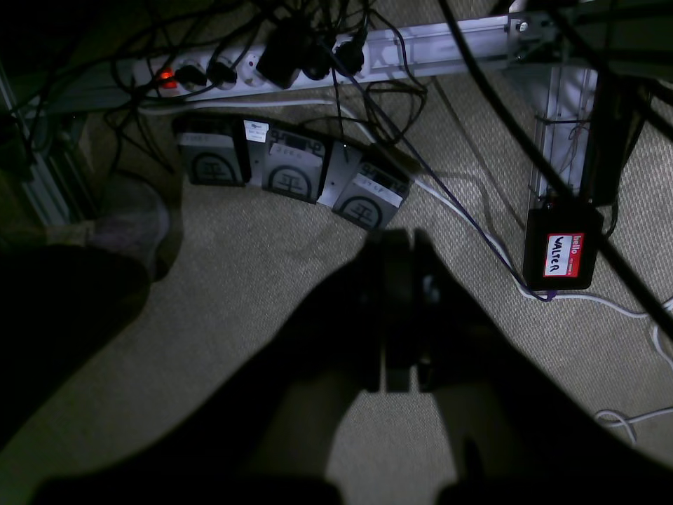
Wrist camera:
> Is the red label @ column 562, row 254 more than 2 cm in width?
Yes
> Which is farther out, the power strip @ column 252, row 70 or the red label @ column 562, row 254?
The red label
